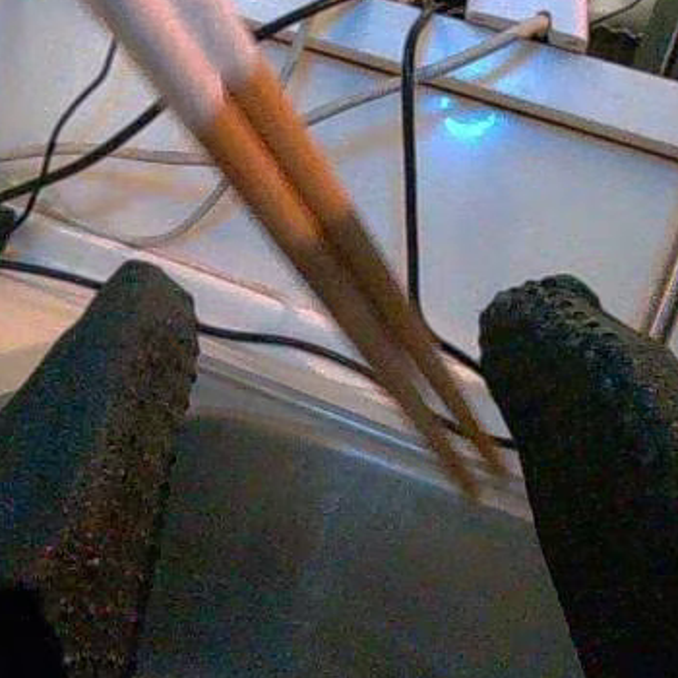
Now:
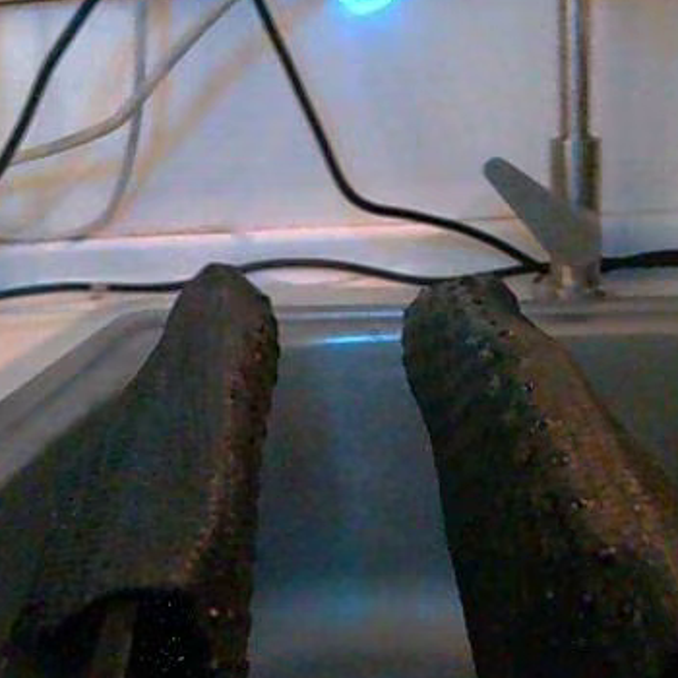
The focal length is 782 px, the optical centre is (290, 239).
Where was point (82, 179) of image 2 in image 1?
[165, 194]
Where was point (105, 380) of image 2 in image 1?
hidden
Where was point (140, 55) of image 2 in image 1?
hidden
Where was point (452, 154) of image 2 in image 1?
hidden
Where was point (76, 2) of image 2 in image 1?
hidden
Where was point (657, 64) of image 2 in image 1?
out of view
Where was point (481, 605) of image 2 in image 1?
on the gripper
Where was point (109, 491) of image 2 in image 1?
on the gripper
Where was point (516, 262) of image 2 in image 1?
hidden
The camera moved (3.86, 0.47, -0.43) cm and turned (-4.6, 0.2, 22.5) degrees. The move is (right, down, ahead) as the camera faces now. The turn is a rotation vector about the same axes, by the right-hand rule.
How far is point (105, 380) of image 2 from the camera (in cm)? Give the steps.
Match in image 1: hidden, so can't triangulate
Depth ≈ 37.1 cm
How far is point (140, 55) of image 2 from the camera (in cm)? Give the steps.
Match in image 1: hidden, so can't triangulate
Depth ≈ 47.3 cm
